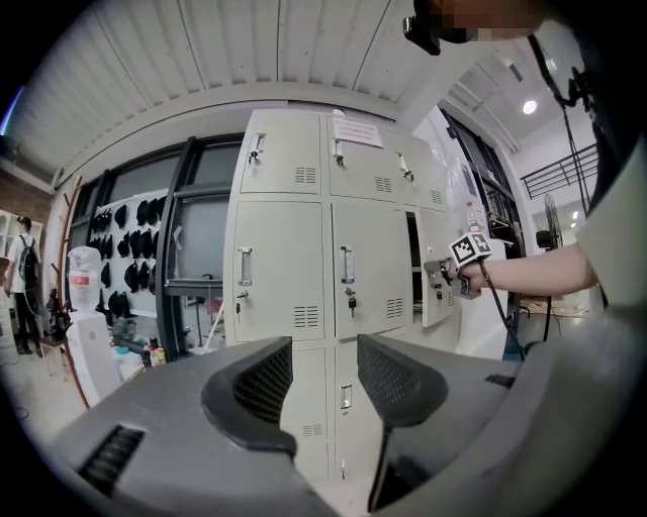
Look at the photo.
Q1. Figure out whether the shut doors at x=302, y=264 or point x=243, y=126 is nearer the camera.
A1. The shut doors at x=302, y=264

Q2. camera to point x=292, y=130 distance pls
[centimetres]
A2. Roughly 48.5cm

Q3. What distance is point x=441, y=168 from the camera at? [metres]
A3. Roughly 0.713m

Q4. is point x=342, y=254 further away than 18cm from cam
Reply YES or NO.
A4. YES

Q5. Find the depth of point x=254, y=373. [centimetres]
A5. Roughly 6.6cm

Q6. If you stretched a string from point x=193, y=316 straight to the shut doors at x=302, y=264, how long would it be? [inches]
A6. Roughly 63.2in

